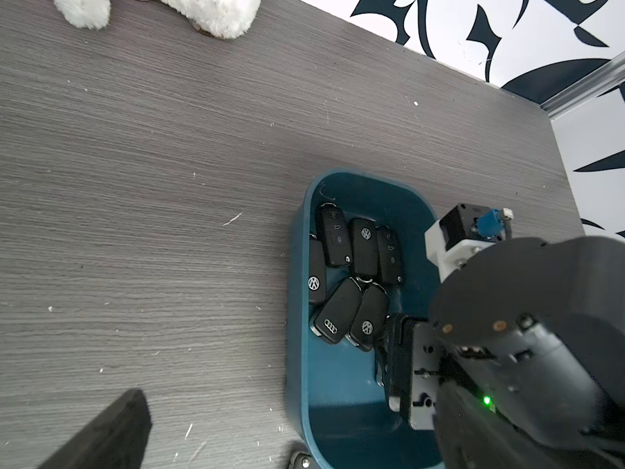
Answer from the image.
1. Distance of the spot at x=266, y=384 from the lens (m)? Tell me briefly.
From the viewpoint of this photo, the spot at x=266, y=384 is 0.279 m away.
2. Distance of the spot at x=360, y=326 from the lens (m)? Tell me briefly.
From the viewpoint of this photo, the spot at x=360, y=326 is 0.315 m away.
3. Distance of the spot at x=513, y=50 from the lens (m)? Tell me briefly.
From the viewpoint of this photo, the spot at x=513, y=50 is 0.627 m away.
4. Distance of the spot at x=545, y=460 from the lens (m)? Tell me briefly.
From the viewpoint of this photo, the spot at x=545, y=460 is 0.068 m away.
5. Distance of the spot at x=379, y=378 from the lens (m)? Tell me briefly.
From the viewpoint of this photo, the spot at x=379, y=378 is 0.321 m away.
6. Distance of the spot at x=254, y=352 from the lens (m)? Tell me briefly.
From the viewpoint of this photo, the spot at x=254, y=352 is 0.282 m away.
